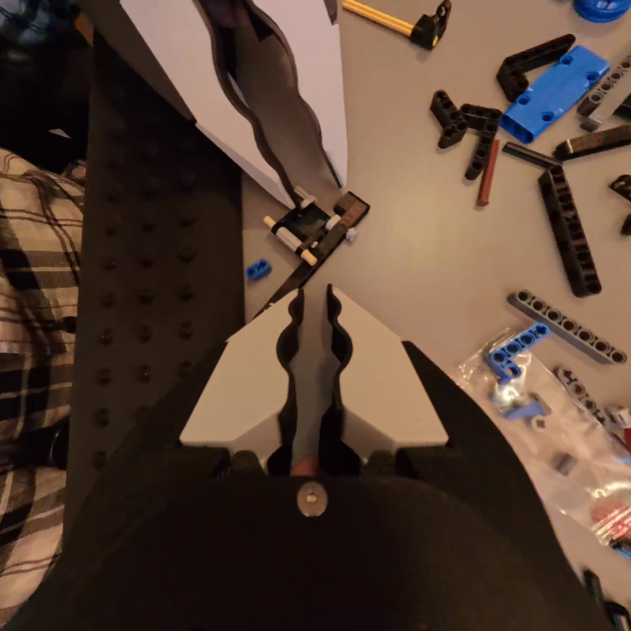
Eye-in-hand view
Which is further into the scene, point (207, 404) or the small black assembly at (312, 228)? The small black assembly at (312, 228)
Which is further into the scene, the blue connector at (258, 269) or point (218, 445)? The blue connector at (258, 269)
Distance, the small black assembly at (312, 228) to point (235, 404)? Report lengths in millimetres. 116 mm
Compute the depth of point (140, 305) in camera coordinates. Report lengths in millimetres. 148 mm
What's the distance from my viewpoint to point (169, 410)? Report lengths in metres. 0.070 m
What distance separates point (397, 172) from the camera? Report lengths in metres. 0.161 m
